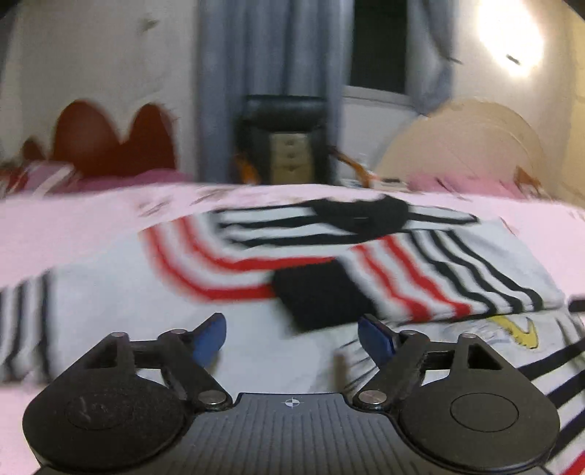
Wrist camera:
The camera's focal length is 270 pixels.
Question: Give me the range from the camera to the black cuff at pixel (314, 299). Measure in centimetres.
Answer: Estimated at 21.3 centimetres.

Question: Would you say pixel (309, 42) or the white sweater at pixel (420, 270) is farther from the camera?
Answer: pixel (309, 42)

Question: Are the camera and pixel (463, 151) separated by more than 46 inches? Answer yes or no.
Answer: Yes

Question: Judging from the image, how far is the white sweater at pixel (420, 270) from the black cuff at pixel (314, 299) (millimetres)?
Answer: Somewhere around 115 millimetres.

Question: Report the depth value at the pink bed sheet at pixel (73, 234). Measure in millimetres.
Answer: Maybe 285 millimetres.

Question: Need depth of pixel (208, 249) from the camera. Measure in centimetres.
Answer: It's 26.9 centimetres away.

